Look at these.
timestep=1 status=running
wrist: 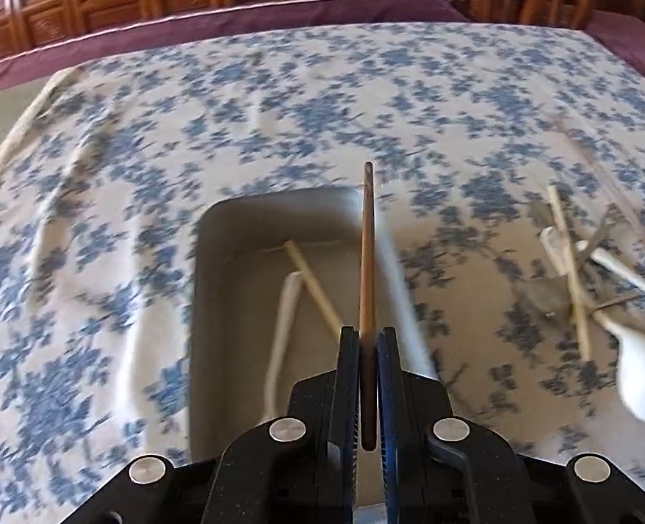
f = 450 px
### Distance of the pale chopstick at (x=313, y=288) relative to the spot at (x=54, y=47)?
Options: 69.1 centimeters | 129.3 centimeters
129.3 centimeters

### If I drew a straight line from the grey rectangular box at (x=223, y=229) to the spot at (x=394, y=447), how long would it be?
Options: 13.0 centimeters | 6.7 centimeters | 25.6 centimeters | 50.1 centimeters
25.6 centimeters

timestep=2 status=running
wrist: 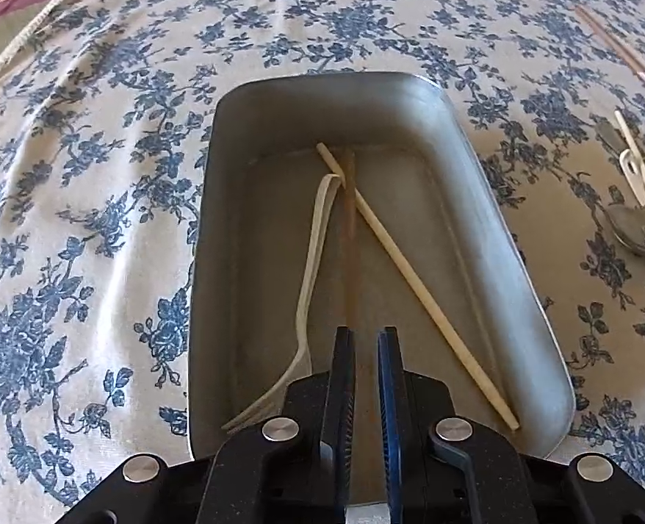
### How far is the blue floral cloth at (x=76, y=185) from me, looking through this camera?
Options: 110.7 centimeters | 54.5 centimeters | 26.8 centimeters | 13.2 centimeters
26.8 centimeters

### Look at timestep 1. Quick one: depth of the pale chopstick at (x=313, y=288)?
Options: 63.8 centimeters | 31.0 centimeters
31.0 centimeters

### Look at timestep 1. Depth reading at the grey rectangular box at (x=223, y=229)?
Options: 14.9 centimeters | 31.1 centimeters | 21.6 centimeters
31.1 centimeters

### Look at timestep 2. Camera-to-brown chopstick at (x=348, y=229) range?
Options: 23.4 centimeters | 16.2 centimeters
23.4 centimeters

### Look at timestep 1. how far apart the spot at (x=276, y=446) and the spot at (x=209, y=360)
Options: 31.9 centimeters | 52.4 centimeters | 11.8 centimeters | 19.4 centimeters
19.4 centimeters

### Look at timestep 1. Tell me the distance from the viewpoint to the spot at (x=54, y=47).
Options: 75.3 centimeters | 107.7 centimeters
107.7 centimeters

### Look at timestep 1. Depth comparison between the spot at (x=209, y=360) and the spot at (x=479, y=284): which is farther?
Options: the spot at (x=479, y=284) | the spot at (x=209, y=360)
the spot at (x=479, y=284)

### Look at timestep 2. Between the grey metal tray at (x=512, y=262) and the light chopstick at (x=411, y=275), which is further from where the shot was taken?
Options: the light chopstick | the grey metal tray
the light chopstick

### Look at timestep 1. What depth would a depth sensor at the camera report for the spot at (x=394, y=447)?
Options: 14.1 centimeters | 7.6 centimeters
7.6 centimeters

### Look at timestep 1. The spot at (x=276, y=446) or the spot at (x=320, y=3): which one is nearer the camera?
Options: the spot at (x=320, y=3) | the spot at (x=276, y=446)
the spot at (x=276, y=446)

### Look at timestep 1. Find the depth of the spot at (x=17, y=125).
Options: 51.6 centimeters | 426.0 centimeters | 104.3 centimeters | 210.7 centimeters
51.6 centimeters

